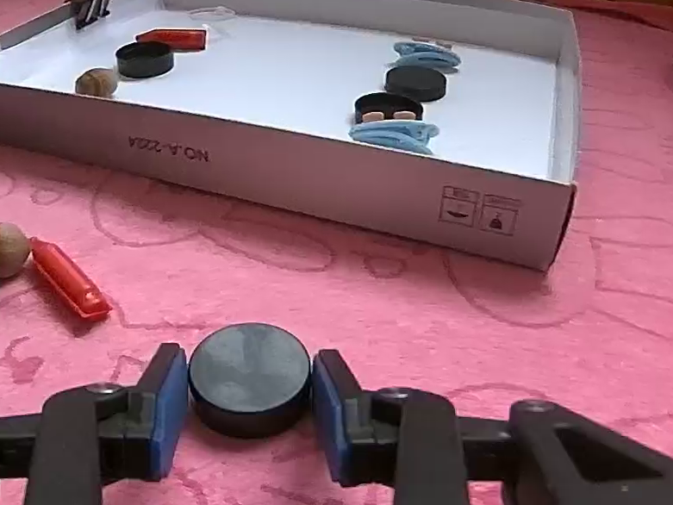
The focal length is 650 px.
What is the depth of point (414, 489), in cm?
6.9
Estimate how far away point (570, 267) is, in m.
0.210
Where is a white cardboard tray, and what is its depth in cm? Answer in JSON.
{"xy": [282, 106], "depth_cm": 32.2}
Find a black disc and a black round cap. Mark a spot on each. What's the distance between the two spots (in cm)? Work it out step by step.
Black disc: at (248, 374), depth ≈ 14.8 cm
Black round cap: at (138, 59), depth ≈ 35.5 cm
Difference in the image plane ≈ 13.7 cm
Depth difference = 35.5 - 14.8 = 20.7 cm
Total distance = √(difference in the image plane² + depth difference²) = √(13.7² + 20.7²) = 24.8 cm
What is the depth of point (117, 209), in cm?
25.2
